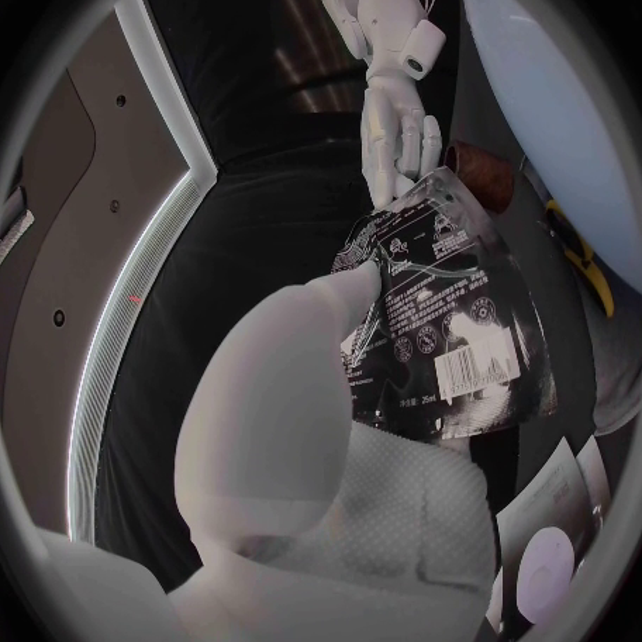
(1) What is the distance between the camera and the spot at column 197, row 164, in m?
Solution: 1.137 metres
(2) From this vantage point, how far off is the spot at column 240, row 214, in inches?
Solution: 39.0 inches
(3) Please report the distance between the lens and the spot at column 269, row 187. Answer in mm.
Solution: 1021 millimetres
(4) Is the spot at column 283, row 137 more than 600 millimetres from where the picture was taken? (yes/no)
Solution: yes
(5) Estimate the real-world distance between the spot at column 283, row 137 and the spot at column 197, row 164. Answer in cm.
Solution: 71.6 centimetres
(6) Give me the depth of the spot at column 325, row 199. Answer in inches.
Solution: 33.6 inches
